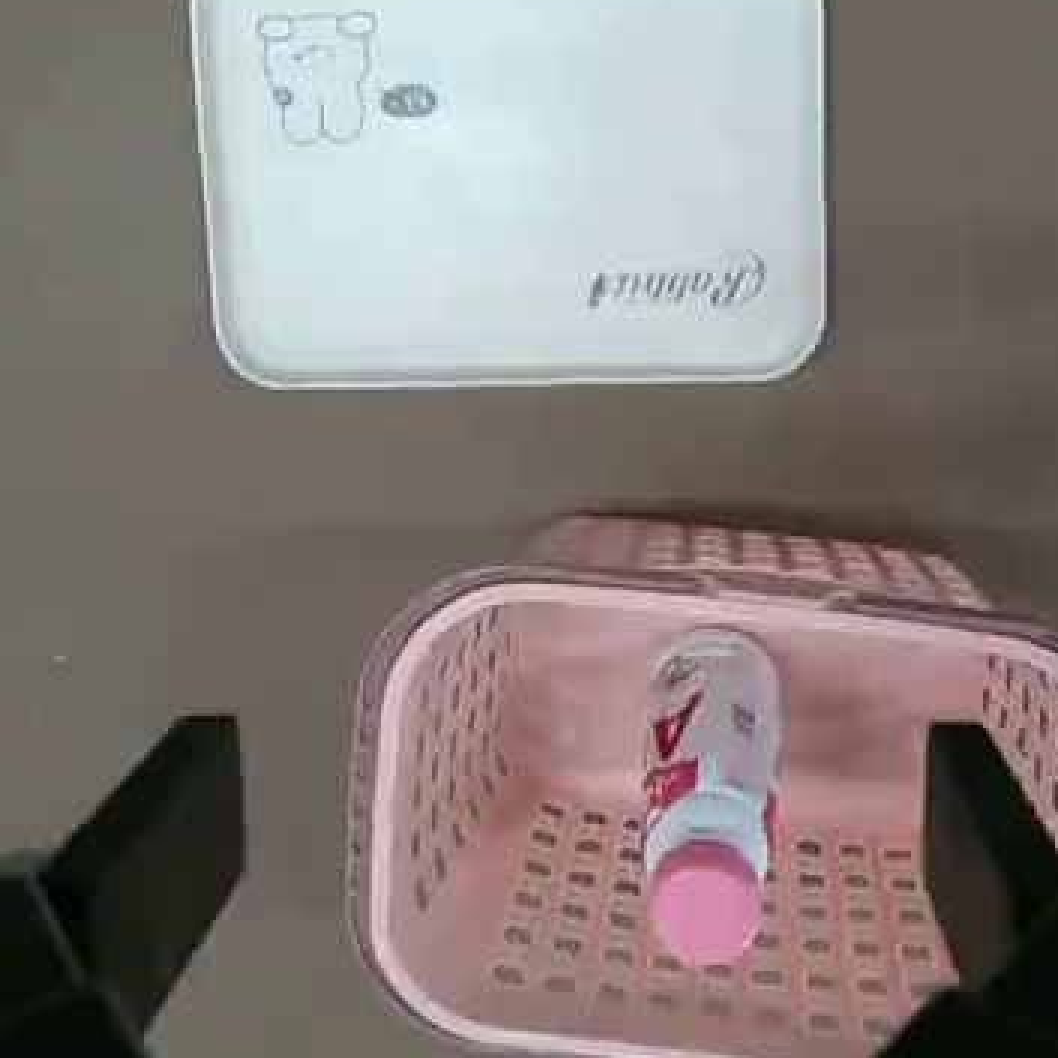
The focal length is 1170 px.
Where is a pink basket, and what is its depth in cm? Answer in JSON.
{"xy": [499, 885], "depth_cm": 54.0}
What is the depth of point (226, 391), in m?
0.60
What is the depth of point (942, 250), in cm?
56.9
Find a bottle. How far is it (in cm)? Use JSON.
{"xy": [711, 771], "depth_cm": 45.0}
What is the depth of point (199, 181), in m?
0.59
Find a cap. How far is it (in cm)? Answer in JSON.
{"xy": [702, 897], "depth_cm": 40.3}
